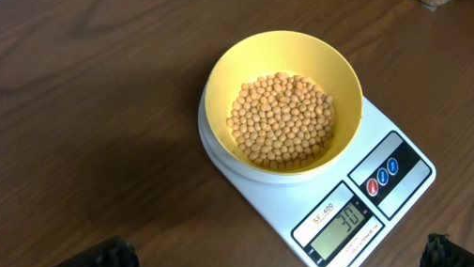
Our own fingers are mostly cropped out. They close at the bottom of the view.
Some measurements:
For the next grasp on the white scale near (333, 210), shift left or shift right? Right
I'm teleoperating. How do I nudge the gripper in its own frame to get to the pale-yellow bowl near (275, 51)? 1 cm left / 3 cm up / 20 cm forward
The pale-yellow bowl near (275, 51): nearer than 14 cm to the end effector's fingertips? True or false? False
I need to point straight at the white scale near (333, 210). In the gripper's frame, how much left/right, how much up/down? 5 cm right / 9 cm down
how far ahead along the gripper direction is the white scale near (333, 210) 15 cm
